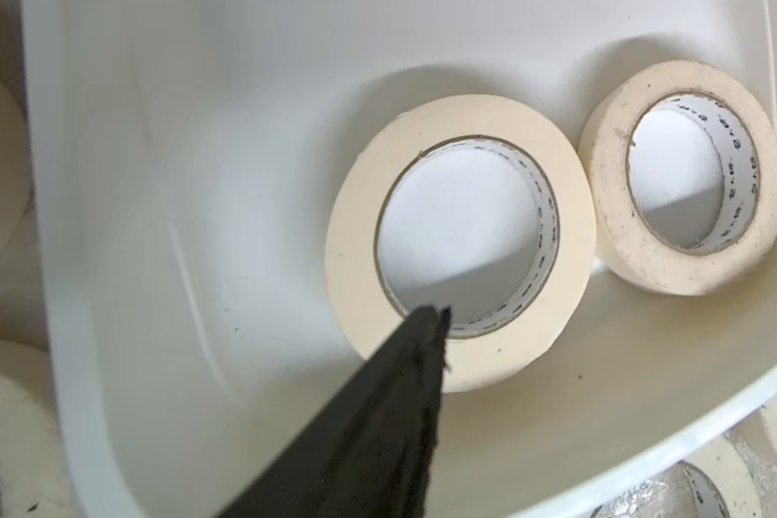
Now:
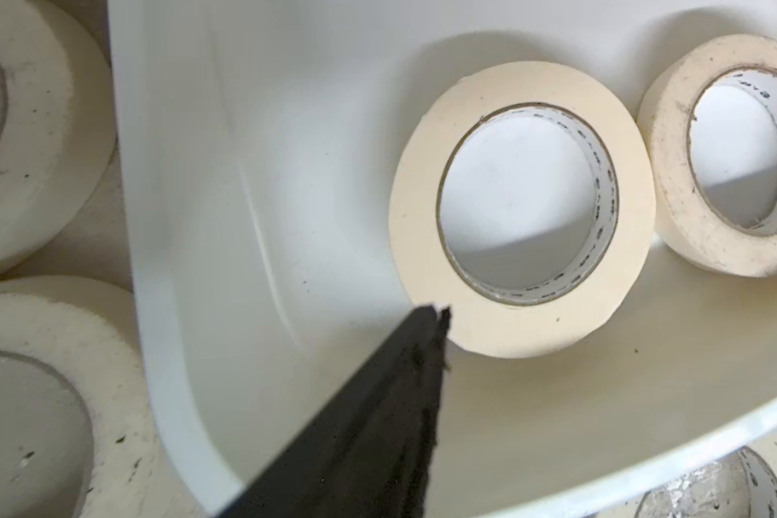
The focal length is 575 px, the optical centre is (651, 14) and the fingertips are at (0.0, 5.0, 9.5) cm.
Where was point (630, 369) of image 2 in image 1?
[574, 394]
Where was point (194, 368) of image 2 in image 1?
[114, 413]
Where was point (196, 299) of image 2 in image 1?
[116, 334]
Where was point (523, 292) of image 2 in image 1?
[465, 325]
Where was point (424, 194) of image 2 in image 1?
[362, 232]
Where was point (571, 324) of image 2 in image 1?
[513, 354]
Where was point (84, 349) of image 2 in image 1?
out of view
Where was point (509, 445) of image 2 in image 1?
[454, 476]
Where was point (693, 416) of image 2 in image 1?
[636, 435]
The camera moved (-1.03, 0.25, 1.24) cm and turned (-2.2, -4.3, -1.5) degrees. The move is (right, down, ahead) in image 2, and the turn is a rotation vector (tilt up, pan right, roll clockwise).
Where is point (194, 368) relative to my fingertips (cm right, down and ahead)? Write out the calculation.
In image 1: (114, 413)
Lens distortion: small, but non-square pixels can throw off triangulation
Estimated depth ≈ 16.4 cm
Right of the camera ≈ -13.1 cm
Down from the camera ≈ 9.5 cm
Offset = (right, down, depth) - fingertips = (-13.1, 9.5, 16.4) - (0.0, 5.0, 9.5) = (-13.1, 4.5, 6.9) cm
If I closed now, would that point be between the fingertips? no
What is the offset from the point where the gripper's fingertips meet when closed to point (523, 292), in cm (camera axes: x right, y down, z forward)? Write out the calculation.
In image 1: (465, 325)
Lens distortion: small, but non-square pixels can throw off triangulation
Estimated depth ≈ 26.5 cm
Right of the camera ≈ -5.9 cm
Down from the camera ≈ 12.0 cm
Offset = (right, down, depth) - fingertips = (-5.9, 12.0, 26.5) - (0.0, 5.0, 9.5) = (-5.9, 7.0, 17.0) cm
If I closed now, would that point be between the fingertips? no
